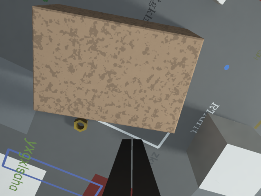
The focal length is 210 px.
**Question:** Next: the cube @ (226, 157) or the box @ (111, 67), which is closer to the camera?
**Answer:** The box is closer to the camera.

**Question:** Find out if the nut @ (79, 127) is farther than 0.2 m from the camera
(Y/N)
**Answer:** N

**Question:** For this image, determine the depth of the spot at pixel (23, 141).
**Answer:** That's 0.179 m.

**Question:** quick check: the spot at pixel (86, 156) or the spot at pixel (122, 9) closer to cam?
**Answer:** The spot at pixel (122, 9) is nearer the lens.

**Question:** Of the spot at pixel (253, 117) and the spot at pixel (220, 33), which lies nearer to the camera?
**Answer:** That's the spot at pixel (220, 33).

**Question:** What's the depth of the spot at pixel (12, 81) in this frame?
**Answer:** That's 0.157 m.

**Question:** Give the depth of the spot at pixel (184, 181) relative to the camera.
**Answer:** It's roughly 0.194 m from the lens.

